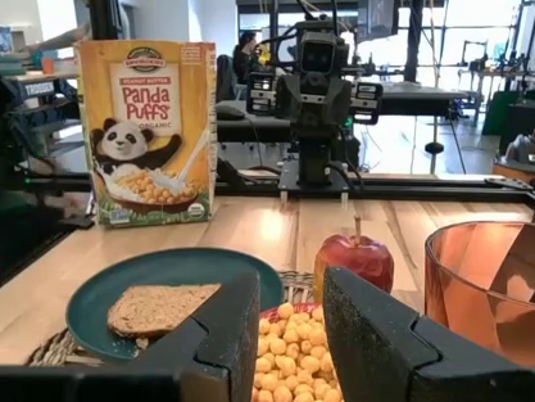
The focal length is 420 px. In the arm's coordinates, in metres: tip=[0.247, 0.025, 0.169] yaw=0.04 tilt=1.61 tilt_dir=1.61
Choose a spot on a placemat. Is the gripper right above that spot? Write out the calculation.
Placemat: at (60, 352)
Where the gripper would land: below the picture
Offset right in the picture ~ -0.178 m
Offset up in the picture ~ 0.202 m
Picture right, in the arm's axes = (cos(yaw), sin(yaw)) = (cos(0.04), sin(0.04)) = (0.999, 0.040)
Picture up, in the arm's axes = (-sin(yaw), cos(yaw)) = (-0.040, 0.999)
Move = offset right * picture right + offset up * picture up = -0.178 * (0.999, 0.040) + 0.202 * (-0.040, 0.999) = (-0.186, 0.195) m
Goal = tip + move = (0.247, 0.025) + (-0.186, 0.195) = (0.061, 0.220) m
Distance to move = sqrt((-0.186)**2 + 0.195**2) = 0.269 m
Lined up (within 0.02 m)? 0.269 >= 0.02, so no
